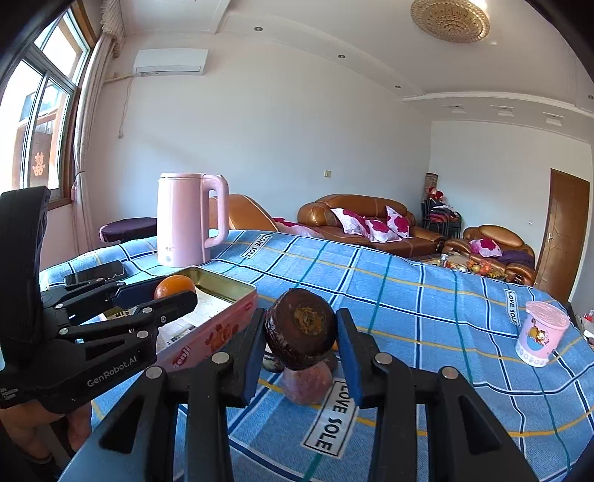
Operator: From the camera's viewpoint, is the dark brown wrinkled fruit at (301, 327) closer in than pixel (324, 231)?
Robot: yes
Operator: Work out how far pixel (121, 228) is from the camera's viewpoint. Report lengths in inches. Tell me briefly.
Robot: 57.6 inches or so.
Operator: What is the depth value of the tin at (219, 326) in inches? Answer in a sentence.
Robot: I'd say 9.8 inches.
Operator: For this image, determine the depth of pixel (250, 386). Report lengths in inches. Answer in a sentence.
Robot: It's about 2.8 inches away.
Operator: How far does the camera sit from the orange at (174, 286) in inches? Tell me briefly.
Robot: Close to 6.5 inches.
Operator: distance from camera to pixel (196, 253) in inches? Answer in a sentence.
Robot: It's about 19.4 inches away.
